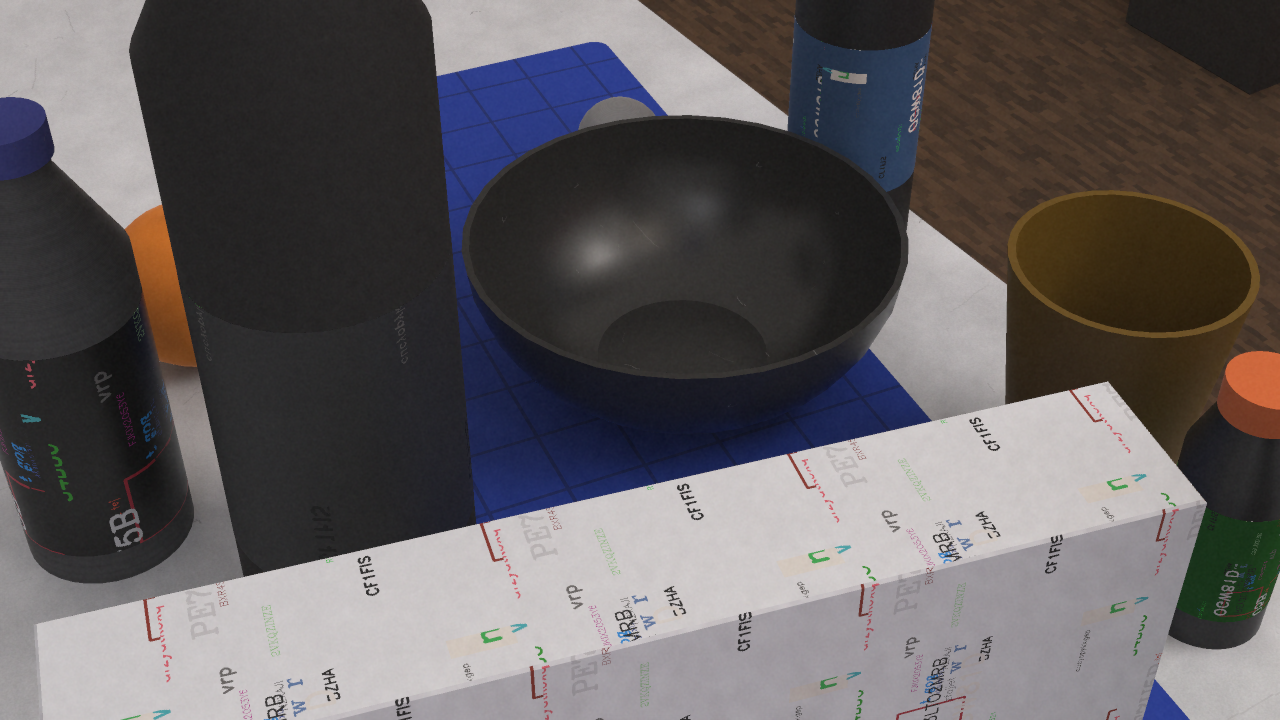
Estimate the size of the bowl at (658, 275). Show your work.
Real span ≈ 17.9 cm
Endpoints: (467, 275), (903, 275)
Span in pixels = 903 - 467 = 436 px
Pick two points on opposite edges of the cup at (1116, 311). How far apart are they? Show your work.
Real span ≈ 8.2 cm
Endpoints: (1007, 273), (1229, 351)
Span in pixels = √((1229 - 1007)² + (351 - 273)²) = 235 px
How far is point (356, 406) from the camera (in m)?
0.542
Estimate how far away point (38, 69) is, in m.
0.941
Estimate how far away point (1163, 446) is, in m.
0.637
